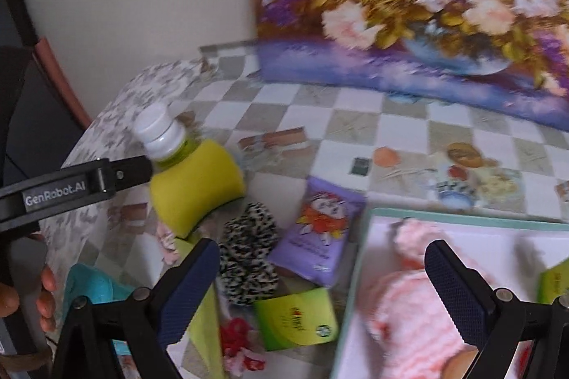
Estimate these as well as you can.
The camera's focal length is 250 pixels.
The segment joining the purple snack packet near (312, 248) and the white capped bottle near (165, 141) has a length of 200mm.
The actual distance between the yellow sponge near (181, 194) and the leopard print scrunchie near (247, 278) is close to 102mm.
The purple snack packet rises 20mm from the table.
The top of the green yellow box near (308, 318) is 25mm above the table.
